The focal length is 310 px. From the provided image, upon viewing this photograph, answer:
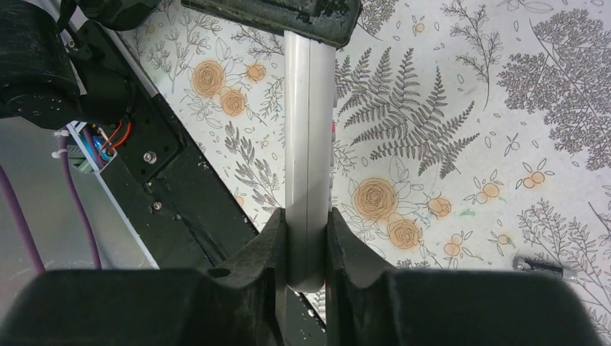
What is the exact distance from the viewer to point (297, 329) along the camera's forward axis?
1.018ft

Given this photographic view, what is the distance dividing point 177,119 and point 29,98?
0.126m

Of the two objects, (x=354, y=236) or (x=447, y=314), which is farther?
(x=354, y=236)

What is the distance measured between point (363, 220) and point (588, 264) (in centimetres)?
18.1

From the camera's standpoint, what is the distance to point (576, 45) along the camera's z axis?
0.809ft

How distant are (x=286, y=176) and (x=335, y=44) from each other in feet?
0.159

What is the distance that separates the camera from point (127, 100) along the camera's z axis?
337 millimetres

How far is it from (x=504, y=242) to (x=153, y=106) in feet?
1.223

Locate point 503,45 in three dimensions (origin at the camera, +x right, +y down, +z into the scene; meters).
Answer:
(0.164, -0.110, 0.260)

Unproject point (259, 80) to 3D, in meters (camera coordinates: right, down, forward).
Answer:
(-0.050, -0.098, 0.317)

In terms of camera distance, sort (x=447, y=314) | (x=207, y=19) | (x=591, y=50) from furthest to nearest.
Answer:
(x=207, y=19) → (x=591, y=50) → (x=447, y=314)

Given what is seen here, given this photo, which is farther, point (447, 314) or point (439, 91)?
point (439, 91)

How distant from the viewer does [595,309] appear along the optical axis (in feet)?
0.808

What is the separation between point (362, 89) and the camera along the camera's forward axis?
11.44 inches

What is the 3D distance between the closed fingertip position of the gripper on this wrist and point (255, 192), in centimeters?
17.9

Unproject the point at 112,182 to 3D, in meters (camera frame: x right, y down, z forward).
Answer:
(-0.232, 0.006, 0.364)

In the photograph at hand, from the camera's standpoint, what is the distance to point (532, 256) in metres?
0.257

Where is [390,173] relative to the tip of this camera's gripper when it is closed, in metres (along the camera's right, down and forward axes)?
(0.076, -0.021, 0.136)

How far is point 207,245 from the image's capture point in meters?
0.334

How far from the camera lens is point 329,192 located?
120mm

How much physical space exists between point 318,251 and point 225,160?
0.230 m

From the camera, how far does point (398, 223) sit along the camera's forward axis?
0.932 feet

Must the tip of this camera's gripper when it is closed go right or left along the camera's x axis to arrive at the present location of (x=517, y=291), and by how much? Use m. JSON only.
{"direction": "right", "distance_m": 0.022}

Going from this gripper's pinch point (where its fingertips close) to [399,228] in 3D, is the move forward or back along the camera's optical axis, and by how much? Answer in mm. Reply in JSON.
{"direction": "forward", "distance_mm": 135}

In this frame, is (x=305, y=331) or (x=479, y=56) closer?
(x=479, y=56)

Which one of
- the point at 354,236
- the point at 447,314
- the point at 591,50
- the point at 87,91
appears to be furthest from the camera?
the point at 87,91

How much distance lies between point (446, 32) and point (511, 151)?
0.117m
